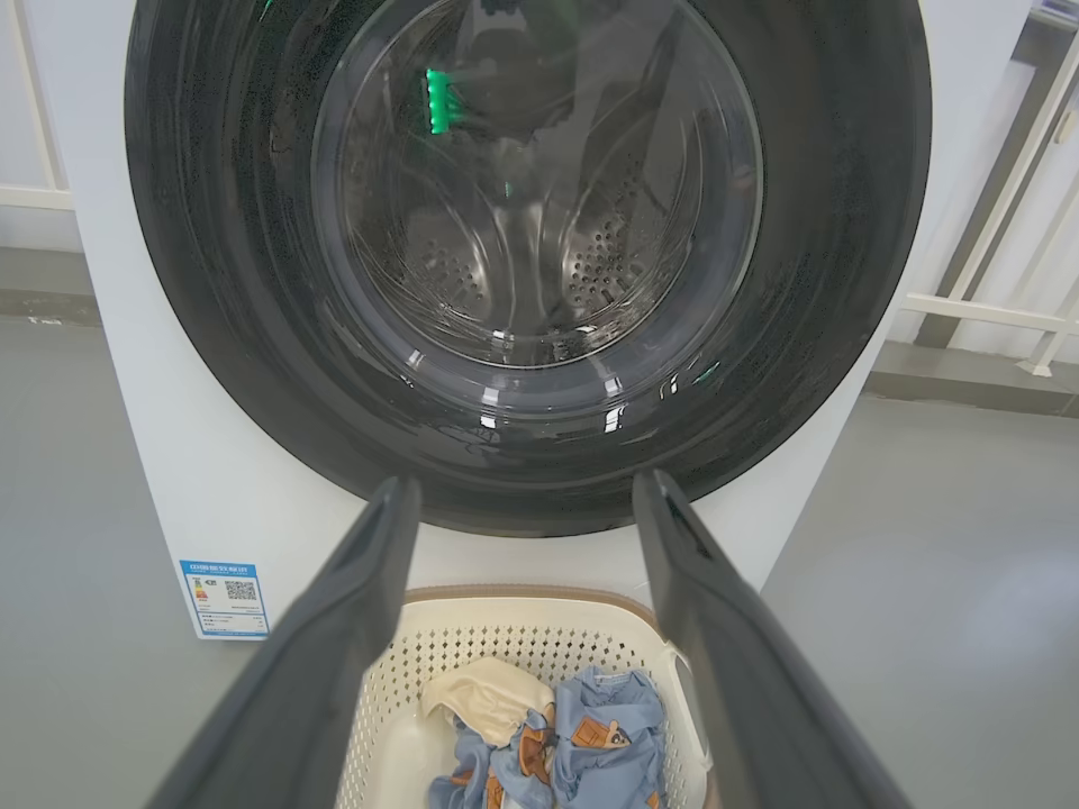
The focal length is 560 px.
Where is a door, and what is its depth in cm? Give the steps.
Location: (837, 282)
Endpoints: (154, 268), (903, 268)
Apparent size = 903 - 154 = 749 px
True size ≈ 43.5 cm
Depth = focal length × true size / apparent size = 560 × 43.5 / 749 = 32.5 cm
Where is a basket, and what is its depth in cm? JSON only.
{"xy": [522, 639], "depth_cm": 49.4}
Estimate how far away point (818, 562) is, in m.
0.756
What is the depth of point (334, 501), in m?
0.451
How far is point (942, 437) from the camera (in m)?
1.109
